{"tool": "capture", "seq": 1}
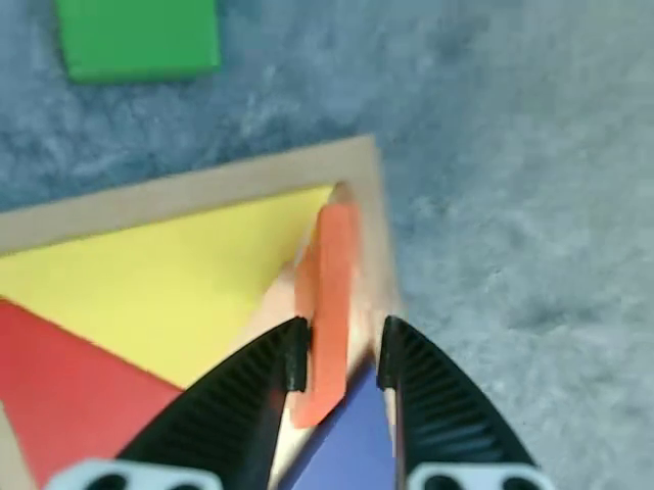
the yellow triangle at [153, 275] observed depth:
0.121 metres
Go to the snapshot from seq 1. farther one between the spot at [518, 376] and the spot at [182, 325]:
the spot at [518, 376]
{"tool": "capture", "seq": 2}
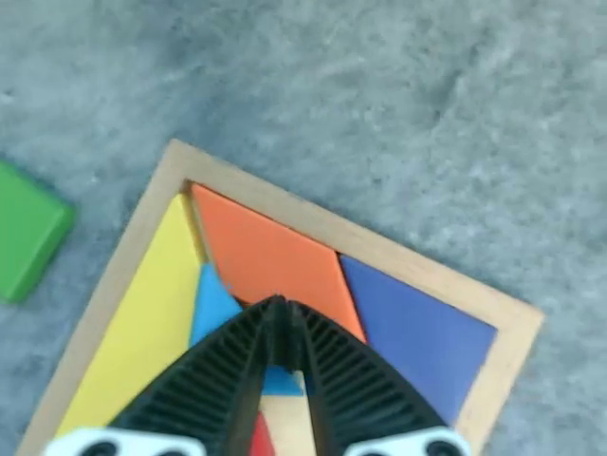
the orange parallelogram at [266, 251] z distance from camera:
0.128 metres
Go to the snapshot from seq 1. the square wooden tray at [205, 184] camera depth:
0.119 metres
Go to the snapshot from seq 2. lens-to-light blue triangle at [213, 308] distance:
0.126 metres
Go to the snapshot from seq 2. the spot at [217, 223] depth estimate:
0.131 metres
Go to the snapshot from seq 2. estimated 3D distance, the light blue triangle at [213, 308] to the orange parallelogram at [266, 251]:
0.023 metres
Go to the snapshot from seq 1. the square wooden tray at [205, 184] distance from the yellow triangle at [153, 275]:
0.028 metres
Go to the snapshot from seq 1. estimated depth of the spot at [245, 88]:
0.123 metres
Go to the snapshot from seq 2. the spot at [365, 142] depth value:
0.135 metres
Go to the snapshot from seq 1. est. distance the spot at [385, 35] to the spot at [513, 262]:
0.081 metres
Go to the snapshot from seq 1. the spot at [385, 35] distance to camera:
0.127 metres
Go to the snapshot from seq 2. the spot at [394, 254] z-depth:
0.124 metres
